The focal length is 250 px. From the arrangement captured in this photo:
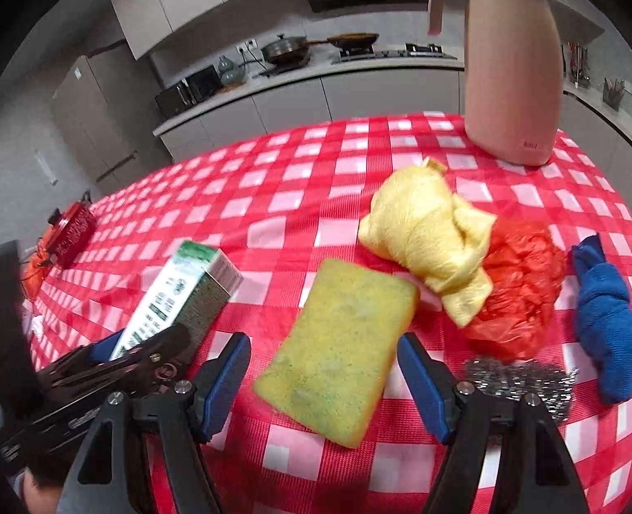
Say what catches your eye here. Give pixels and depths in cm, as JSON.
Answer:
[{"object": "sponge", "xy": [341, 348], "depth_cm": 12.7}]

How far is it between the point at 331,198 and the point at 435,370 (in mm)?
192

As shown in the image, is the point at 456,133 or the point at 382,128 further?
the point at 382,128

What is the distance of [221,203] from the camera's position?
296mm

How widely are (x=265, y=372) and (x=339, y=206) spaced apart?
5.94 inches

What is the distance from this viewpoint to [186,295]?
0.16 metres

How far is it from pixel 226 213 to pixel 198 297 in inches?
5.44

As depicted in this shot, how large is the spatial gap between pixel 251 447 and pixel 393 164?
0.29 m

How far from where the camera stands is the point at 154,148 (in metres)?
1.65

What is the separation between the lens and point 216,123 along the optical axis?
1.46 meters

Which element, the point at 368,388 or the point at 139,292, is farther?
the point at 139,292

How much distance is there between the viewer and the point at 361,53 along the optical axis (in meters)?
1.16

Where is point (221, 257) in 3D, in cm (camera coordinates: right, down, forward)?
(-7.0, 0.0, 17.7)

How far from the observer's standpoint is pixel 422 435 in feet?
0.33

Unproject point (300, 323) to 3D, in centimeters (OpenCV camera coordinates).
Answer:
(-0.9, 3.8, 14.3)

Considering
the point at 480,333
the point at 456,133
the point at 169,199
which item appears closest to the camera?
the point at 480,333

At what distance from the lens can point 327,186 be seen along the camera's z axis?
25.6 centimetres

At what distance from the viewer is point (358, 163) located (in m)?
0.27
